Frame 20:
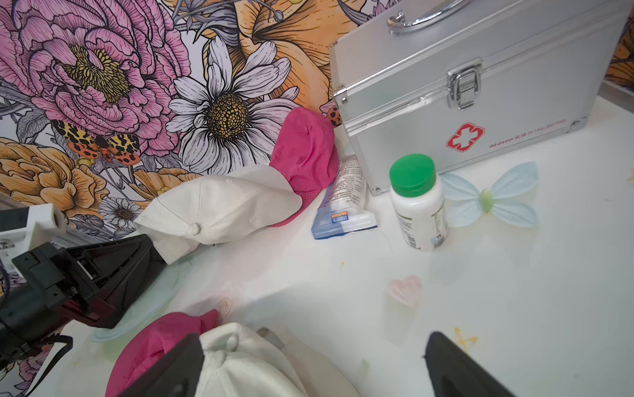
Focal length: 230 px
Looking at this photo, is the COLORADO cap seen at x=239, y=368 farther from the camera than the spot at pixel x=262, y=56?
no
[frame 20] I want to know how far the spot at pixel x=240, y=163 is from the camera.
571 mm
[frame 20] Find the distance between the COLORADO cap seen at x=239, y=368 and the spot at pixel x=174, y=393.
139 mm
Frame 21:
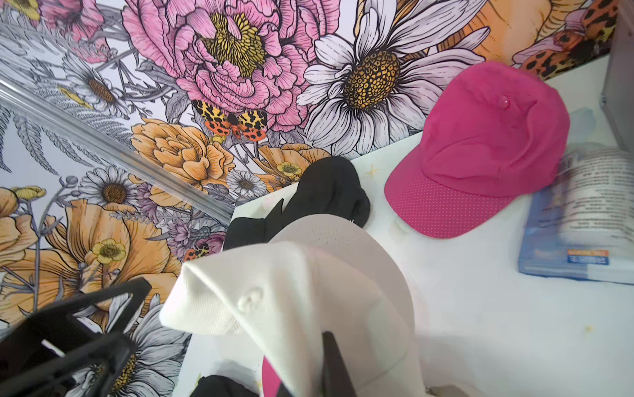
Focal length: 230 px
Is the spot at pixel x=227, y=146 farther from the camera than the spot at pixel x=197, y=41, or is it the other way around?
the spot at pixel x=227, y=146
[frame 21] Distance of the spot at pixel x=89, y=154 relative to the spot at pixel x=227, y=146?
346 mm
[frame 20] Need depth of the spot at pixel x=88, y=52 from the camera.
397 mm
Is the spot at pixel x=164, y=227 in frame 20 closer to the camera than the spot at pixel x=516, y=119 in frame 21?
no
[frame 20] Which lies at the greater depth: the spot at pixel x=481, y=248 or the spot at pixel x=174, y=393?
the spot at pixel x=481, y=248
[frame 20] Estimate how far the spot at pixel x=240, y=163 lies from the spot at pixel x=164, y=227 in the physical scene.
261 mm
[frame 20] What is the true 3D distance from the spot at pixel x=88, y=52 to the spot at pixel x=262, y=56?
290 mm
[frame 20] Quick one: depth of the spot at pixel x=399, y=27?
258 mm
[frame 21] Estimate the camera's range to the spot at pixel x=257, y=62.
383 mm
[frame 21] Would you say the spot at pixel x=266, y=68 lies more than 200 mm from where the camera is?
yes
